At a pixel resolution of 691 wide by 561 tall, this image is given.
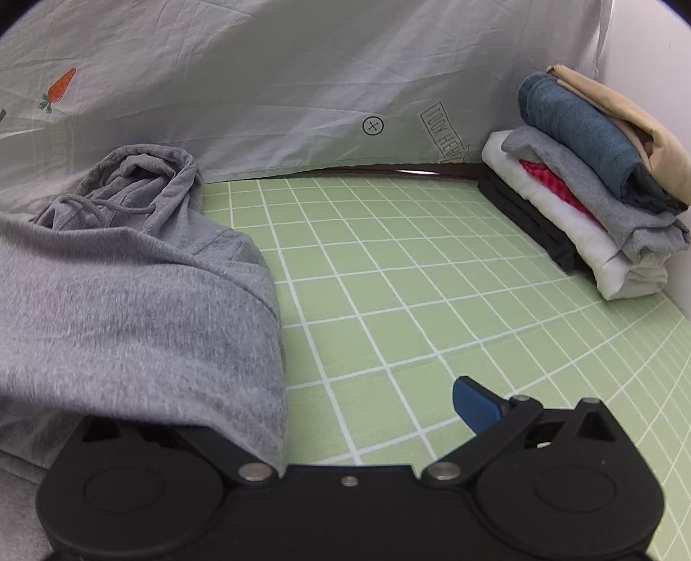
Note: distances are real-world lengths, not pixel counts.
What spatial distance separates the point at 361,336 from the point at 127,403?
16.0 centimetres

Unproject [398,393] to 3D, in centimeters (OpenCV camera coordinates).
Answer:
(2.7, 5.5, 18.1)

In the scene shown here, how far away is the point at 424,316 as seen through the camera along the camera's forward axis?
0.24m

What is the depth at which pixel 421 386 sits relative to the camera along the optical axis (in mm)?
187

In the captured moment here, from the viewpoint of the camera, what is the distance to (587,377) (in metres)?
0.20

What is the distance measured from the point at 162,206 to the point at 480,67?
0.45 meters

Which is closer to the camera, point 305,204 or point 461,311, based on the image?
point 461,311

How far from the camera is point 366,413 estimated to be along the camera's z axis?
0.553ft

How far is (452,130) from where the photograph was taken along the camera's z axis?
426 mm

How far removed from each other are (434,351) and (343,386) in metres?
0.07

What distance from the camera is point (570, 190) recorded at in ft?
1.01

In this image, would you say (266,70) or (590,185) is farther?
(266,70)

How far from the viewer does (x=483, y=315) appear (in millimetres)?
246

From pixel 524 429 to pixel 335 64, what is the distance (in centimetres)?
43.4

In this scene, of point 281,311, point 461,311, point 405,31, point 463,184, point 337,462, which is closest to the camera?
point 337,462

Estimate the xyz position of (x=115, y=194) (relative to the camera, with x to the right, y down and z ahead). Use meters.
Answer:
(-0.295, -0.131, 0.305)

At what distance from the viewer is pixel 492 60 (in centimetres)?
34.3

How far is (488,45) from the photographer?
32.3cm

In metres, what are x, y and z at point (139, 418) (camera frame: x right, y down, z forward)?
(-0.056, 0.031, 0.067)

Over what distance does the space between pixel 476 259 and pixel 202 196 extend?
0.30 m

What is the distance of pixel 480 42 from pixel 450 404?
464 mm

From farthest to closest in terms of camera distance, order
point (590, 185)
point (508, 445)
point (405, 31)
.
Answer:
point (405, 31) → point (590, 185) → point (508, 445)

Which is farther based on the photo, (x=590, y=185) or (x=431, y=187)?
(x=431, y=187)
